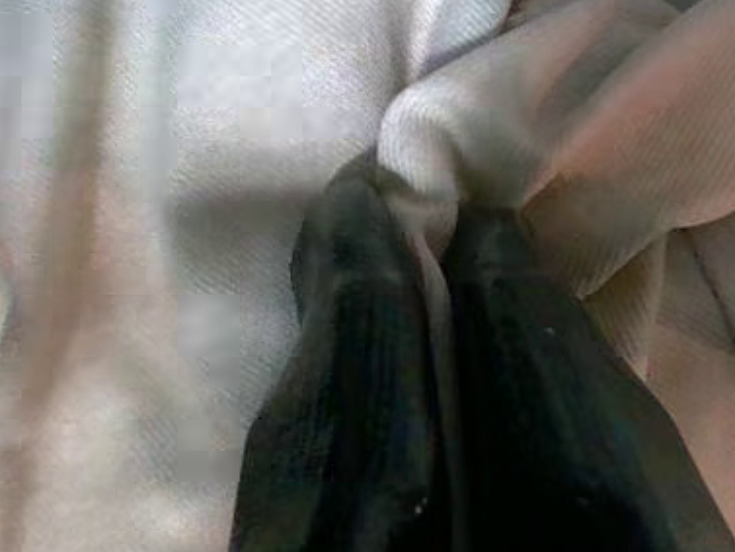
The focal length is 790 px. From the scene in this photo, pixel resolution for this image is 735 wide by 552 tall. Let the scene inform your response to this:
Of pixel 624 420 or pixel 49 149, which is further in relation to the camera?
pixel 49 149

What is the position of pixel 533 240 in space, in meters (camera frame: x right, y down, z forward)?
(0.018, -0.004, 0.086)

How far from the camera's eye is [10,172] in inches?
3.76

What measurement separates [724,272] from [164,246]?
6.6 cm

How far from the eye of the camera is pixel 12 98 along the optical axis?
0.097 meters

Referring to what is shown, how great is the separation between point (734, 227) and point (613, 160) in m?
0.018

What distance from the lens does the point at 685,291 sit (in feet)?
0.312

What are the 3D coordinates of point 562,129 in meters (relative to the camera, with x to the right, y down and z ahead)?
(0.022, -0.017, 0.089)

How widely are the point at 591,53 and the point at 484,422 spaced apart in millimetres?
48

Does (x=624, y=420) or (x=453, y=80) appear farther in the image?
(x=453, y=80)

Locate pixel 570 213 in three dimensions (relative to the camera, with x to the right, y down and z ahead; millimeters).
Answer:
(24, -7, 93)

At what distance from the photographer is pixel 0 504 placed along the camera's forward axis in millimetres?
87

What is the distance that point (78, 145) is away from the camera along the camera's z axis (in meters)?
0.098

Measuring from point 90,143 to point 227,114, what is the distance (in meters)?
0.018

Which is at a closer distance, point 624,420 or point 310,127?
point 624,420

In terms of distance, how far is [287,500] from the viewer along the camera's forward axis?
0.060 m

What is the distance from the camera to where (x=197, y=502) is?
8.8 centimetres

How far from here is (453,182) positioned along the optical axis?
0.298 ft

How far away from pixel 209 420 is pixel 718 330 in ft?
0.195

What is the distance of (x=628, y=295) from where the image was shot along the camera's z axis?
0.092m

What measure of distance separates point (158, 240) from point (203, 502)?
30 mm
